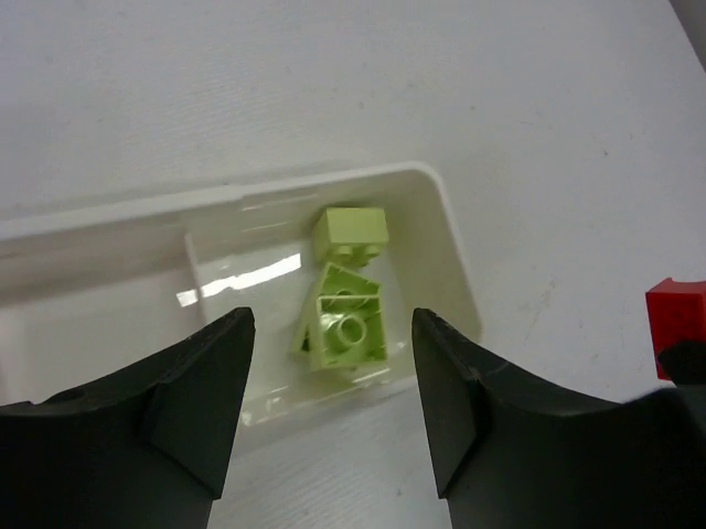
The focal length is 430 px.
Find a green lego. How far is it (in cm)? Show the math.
Location: (351, 236)
Endpoints: (313, 237), (387, 237)
Size in the image = 387 - 313 = 74 px
Physical size: about 4.0 cm
Depth = focal length * physical size / size in the image = 430 * 4.0 / 74 = 23.2 cm
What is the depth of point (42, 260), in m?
0.167
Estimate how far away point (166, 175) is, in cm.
22.6
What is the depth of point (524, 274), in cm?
29.1
